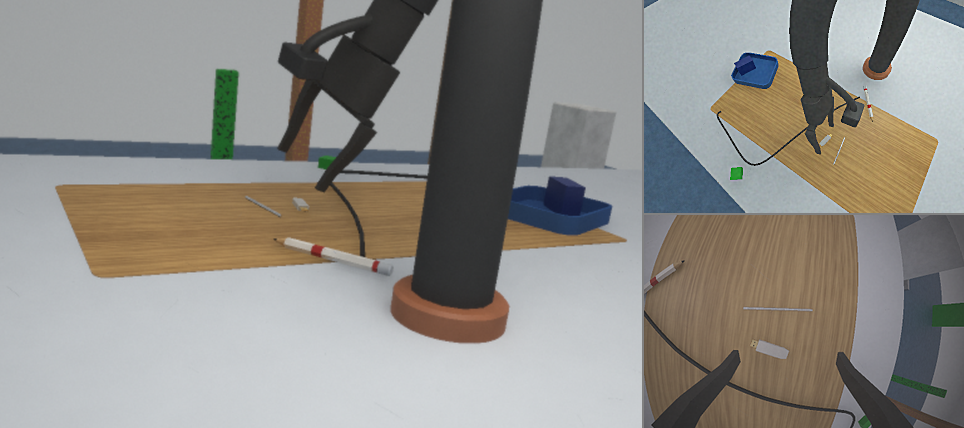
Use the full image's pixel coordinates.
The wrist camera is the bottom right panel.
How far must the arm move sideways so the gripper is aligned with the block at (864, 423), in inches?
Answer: right by 5.7
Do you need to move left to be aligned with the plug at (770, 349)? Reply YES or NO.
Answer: YES
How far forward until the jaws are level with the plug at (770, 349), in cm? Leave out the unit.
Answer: 3.1
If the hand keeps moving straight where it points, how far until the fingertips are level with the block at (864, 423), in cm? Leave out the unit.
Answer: 1.8
